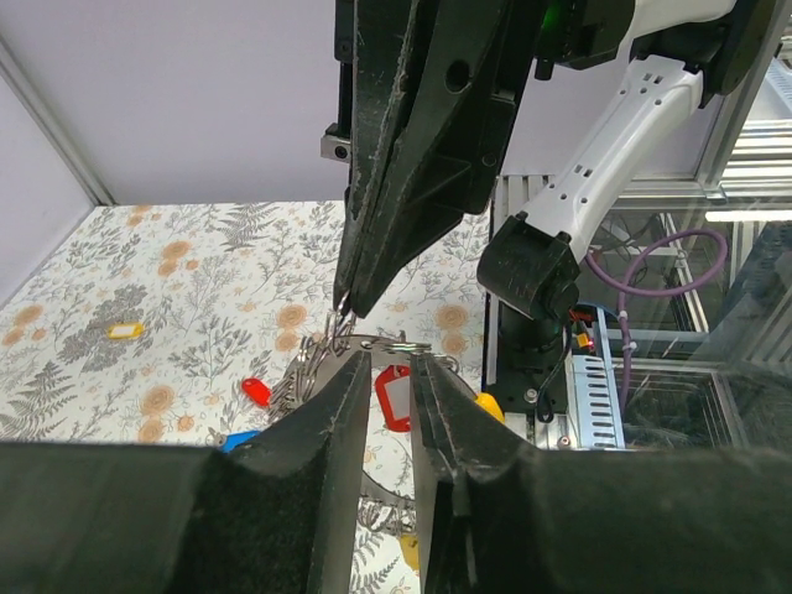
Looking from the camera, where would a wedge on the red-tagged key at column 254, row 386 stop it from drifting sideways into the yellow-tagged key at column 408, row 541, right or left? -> right
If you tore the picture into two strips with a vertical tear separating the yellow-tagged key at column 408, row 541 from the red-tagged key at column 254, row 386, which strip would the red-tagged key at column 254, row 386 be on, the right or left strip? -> left
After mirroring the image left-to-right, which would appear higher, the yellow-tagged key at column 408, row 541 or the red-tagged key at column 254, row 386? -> the red-tagged key
